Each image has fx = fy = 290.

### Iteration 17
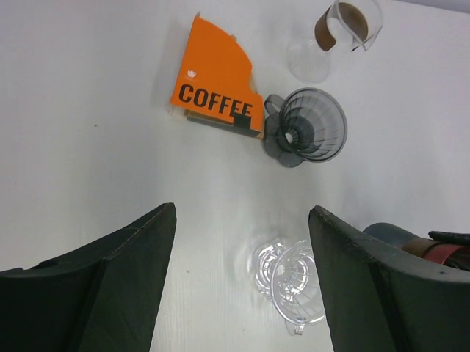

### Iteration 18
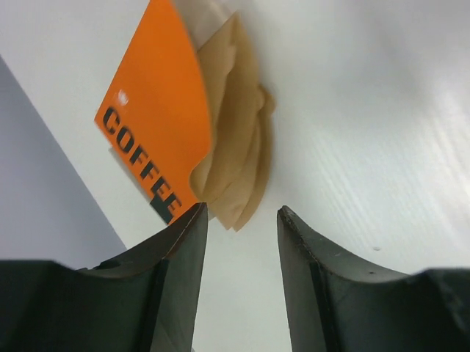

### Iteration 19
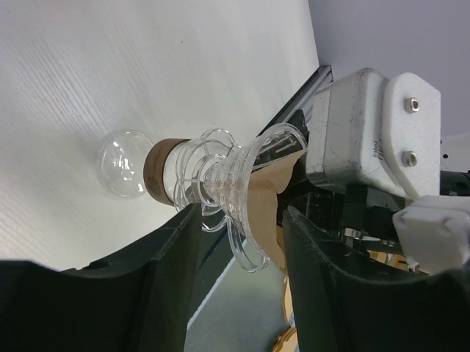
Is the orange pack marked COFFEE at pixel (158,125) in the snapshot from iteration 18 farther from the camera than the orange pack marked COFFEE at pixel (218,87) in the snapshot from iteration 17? no
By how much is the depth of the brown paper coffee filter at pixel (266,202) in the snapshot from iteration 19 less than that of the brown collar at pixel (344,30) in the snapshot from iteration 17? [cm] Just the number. 20.1
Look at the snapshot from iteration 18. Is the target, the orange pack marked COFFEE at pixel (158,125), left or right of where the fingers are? left
